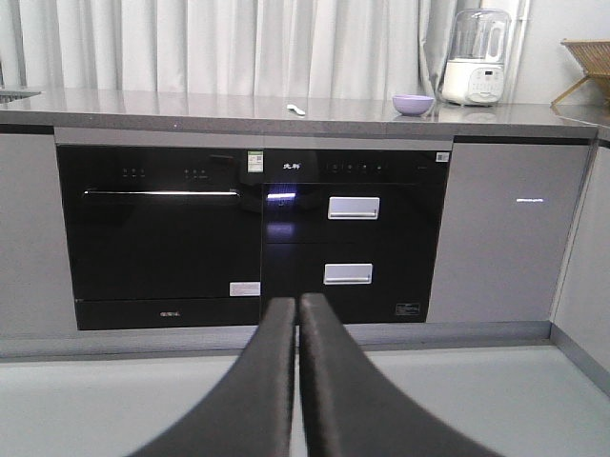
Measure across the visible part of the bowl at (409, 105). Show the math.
Physical size: about 12.4 cm
Endpoints: (393, 105), (433, 105)
Size in pixels = 433 - 393 = 40 px
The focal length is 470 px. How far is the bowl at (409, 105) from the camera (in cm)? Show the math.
Distance from the camera = focal length * physical size / size in pixels = 470 * 12.4 / 40 = 145.7 cm
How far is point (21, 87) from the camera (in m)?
1.85
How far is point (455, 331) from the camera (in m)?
1.73
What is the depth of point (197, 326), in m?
1.60
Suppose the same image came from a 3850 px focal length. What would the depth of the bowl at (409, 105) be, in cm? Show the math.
Distance from the camera = focal length * physical size / size in pixels = 3850 * 12.4 / 40 = 1193.5 cm
